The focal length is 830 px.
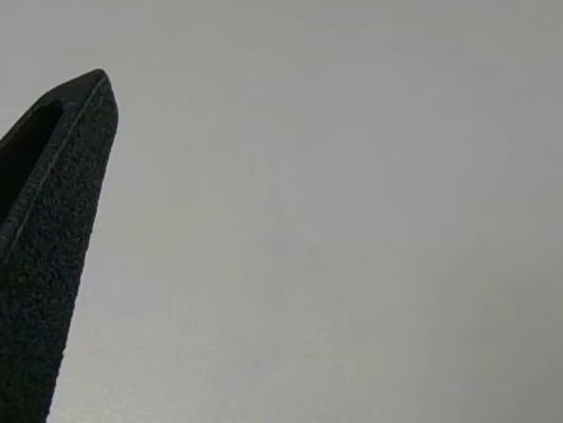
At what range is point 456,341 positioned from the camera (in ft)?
0.782

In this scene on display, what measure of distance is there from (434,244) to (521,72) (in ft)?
0.301

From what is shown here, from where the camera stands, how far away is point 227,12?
0.349 meters

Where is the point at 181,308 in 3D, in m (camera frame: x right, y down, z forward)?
(-0.029, 0.028, 0.257)

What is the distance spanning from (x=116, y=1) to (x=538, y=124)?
0.189 metres

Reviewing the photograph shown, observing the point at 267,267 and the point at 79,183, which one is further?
the point at 267,267

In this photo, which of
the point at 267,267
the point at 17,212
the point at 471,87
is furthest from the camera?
the point at 471,87

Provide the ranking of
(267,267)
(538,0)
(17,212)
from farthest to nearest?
(538,0), (267,267), (17,212)

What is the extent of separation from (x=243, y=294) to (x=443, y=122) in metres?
0.098

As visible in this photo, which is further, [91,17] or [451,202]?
[91,17]

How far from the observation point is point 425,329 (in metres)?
0.243

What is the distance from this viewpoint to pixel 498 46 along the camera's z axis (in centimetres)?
32.1

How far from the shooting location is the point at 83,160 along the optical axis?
0.112 metres

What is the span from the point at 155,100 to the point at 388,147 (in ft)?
0.303

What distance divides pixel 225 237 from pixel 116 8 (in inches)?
5.49

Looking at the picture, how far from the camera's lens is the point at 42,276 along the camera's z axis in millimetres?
99

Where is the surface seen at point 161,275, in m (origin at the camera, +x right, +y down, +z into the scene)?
(-0.036, 0.019, 0.265)

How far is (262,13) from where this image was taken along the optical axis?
34.8cm

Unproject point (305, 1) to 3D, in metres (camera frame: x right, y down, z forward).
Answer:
(0.011, -0.090, 0.350)

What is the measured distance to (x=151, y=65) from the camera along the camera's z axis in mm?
331

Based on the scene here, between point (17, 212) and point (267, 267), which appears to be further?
point (267, 267)

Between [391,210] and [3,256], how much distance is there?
0.634 ft

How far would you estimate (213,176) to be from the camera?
0.290 metres
